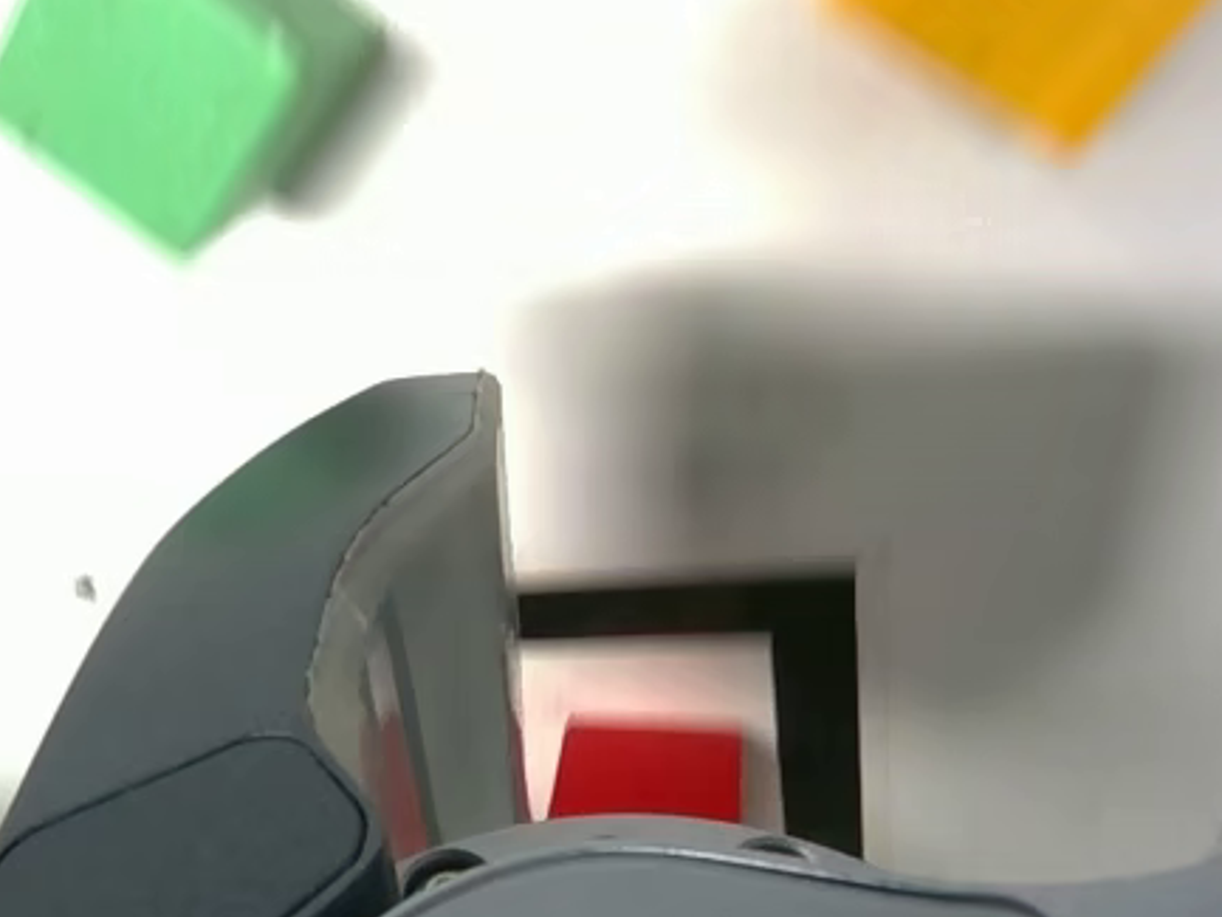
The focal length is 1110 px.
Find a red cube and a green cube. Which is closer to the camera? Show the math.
Red cube: pixel (650, 771), depth ≈ 24.3 cm
Green cube: pixel (170, 60), depth ≈ 15.8 cm
Comparison: 15.8 < 24.3
Closer to the camera: green cube
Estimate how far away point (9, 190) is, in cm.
21.8
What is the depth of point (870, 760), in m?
0.247
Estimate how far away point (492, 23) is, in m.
0.185
